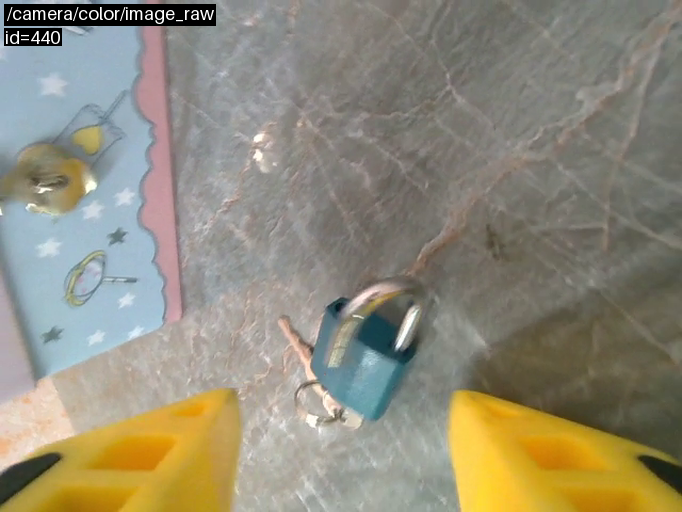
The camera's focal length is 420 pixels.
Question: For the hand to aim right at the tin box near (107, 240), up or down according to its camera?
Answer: Up

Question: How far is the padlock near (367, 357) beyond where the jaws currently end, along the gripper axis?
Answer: 0.4 inches

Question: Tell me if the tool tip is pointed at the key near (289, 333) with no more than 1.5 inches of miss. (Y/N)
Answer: Y

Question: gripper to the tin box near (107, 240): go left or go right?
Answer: Left

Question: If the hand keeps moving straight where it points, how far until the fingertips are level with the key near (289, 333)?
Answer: 1.7 inches

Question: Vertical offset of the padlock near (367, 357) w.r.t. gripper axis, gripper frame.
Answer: Up 0.2 inches

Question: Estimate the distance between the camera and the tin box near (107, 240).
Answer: 5.9 inches

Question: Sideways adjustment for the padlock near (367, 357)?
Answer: Right 0.2 inches

